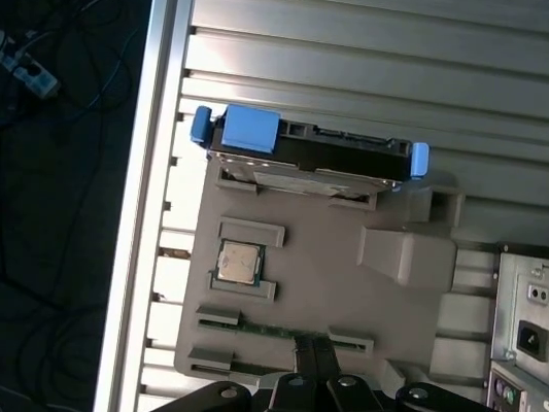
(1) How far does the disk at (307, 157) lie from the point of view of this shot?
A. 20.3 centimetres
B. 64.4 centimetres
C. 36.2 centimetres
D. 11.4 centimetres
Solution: A. 20.3 centimetres
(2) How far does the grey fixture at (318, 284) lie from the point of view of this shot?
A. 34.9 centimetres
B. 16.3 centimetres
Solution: A. 34.9 centimetres
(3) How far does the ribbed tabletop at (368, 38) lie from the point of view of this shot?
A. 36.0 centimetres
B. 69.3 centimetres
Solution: A. 36.0 centimetres
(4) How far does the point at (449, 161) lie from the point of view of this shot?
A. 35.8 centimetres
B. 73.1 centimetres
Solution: A. 35.8 centimetres
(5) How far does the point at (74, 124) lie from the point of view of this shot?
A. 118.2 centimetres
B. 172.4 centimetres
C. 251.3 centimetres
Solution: A. 118.2 centimetres
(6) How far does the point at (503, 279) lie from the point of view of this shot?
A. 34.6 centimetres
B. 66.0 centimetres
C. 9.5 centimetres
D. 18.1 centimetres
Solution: A. 34.6 centimetres
